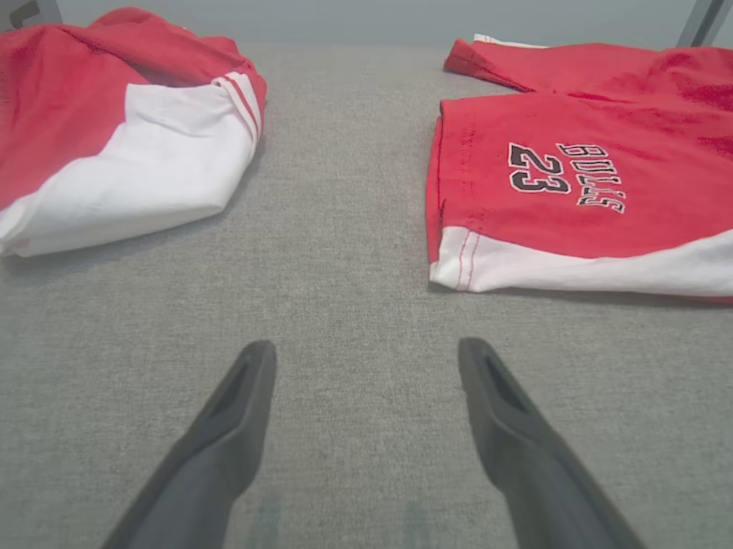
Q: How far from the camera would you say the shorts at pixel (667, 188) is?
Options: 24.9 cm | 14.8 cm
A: 24.9 cm
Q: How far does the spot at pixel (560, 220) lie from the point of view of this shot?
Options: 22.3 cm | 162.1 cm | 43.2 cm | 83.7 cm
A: 22.3 cm
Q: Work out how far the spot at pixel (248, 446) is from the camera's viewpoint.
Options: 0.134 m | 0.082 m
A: 0.082 m
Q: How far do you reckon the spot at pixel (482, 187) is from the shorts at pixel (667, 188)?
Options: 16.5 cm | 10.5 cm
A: 10.5 cm
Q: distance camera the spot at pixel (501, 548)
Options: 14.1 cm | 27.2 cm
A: 14.1 cm
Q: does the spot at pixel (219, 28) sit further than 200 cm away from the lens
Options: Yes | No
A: No
